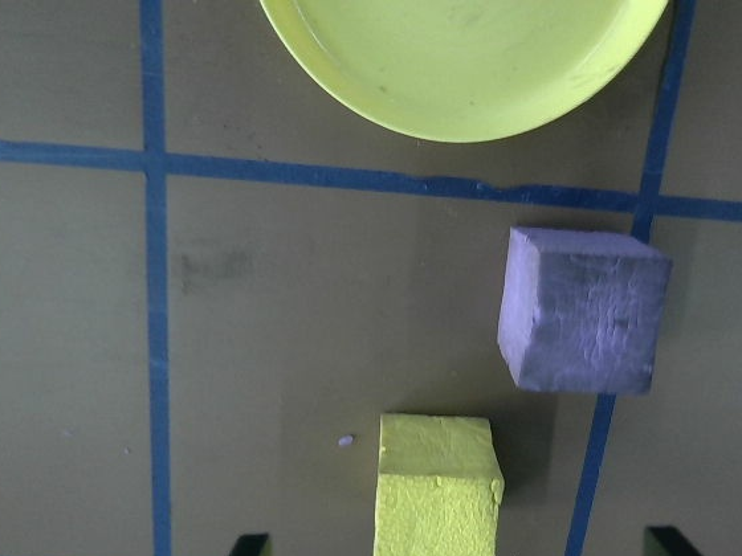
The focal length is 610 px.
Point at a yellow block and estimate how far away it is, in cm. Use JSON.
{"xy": [440, 482], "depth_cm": 27.8}
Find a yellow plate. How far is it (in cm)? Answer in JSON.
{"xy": [432, 69], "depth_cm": 27.9}
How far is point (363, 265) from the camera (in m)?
0.308
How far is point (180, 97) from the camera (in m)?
0.283
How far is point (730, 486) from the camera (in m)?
0.353
